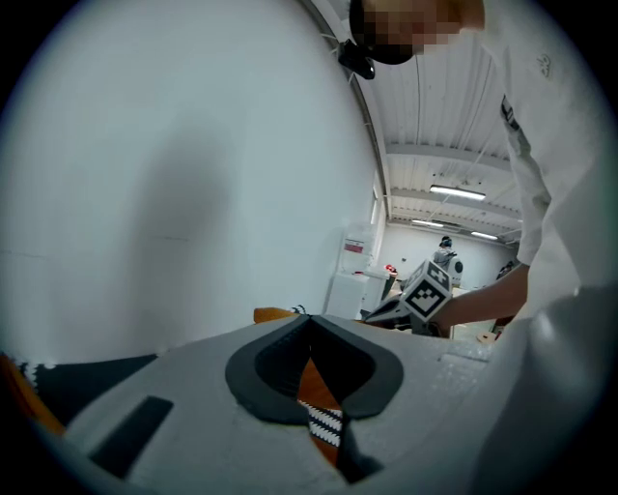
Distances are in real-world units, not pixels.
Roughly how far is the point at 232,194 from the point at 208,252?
0.679 feet

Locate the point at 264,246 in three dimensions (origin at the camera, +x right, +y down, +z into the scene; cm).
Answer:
(-19.1, 0.5, 60.5)

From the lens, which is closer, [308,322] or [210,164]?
[308,322]

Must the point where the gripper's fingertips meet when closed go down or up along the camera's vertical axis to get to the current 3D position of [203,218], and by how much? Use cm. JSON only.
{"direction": "up", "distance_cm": 13.5}

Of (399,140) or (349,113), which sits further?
(399,140)

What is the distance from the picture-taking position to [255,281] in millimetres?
597

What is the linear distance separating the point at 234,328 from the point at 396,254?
234.23 inches

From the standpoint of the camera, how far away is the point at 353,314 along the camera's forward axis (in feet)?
4.008

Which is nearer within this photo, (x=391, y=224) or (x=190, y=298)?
(x=190, y=298)

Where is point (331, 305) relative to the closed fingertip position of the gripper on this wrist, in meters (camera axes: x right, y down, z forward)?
(0.209, 0.520, 1.210)

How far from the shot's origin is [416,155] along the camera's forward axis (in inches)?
71.02

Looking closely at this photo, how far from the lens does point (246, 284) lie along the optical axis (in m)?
0.558

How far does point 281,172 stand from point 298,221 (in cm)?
27.3

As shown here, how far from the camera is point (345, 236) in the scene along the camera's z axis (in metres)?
1.369

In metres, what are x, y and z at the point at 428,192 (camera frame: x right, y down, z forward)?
(3.212, -1.405, 3.153)

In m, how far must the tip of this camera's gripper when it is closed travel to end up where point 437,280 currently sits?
0.222

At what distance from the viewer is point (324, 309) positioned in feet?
4.480

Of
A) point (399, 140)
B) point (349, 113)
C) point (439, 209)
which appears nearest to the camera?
point (349, 113)

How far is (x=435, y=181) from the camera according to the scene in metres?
2.528

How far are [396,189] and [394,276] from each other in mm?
2377

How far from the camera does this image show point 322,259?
3.621 feet

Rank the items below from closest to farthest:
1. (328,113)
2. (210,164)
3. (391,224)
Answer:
(210,164) < (328,113) < (391,224)

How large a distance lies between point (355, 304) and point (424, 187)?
142.51 inches

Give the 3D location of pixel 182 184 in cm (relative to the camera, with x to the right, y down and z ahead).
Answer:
(-34.6, -16.6, 30.5)

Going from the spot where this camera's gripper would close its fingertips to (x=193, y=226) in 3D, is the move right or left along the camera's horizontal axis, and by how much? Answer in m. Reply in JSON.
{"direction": "left", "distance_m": 0.344}

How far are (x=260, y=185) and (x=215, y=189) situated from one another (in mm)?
180

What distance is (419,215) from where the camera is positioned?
4.483 m
